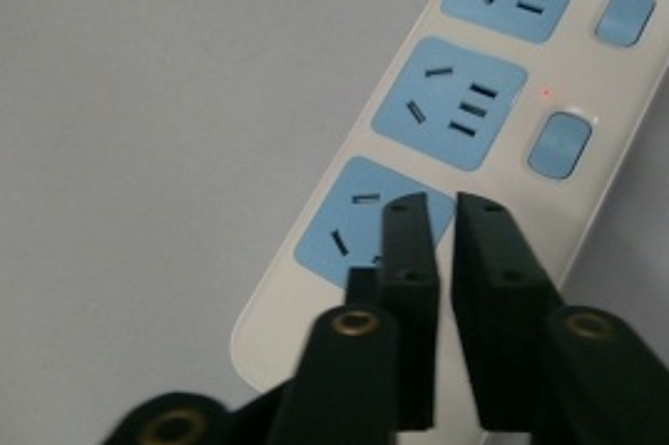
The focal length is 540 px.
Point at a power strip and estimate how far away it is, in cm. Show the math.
Location: (506, 85)
Endpoints: (371, 100), (588, 230)
Span in the image = sqrt((588 - 371)^2 + (230 - 100)^2) = 253 px
Real span: about 6.9 cm
Depth = focal length * real span / span in the image = 540 * 6.9 / 253 = 14.7 cm
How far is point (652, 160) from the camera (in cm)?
16.2
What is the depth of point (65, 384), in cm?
18.8
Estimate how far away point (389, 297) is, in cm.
7.2
